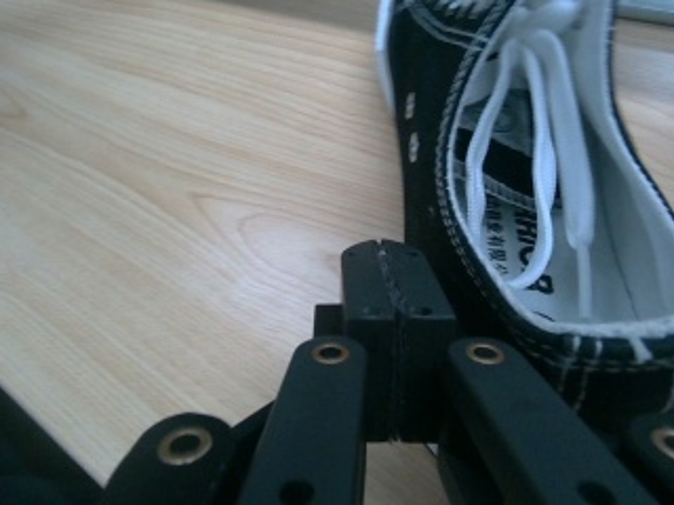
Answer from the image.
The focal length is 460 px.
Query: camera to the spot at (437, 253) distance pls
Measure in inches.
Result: It's about 3.8 inches away.
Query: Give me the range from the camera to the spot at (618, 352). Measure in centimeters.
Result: It's about 7.1 centimeters away.
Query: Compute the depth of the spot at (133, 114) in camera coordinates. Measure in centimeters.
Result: The spot at (133, 114) sits about 24.8 centimeters away.
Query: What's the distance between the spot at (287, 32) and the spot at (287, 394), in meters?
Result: I get 0.261 meters.
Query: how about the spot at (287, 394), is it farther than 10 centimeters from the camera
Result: no
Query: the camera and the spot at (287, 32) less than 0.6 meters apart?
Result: yes
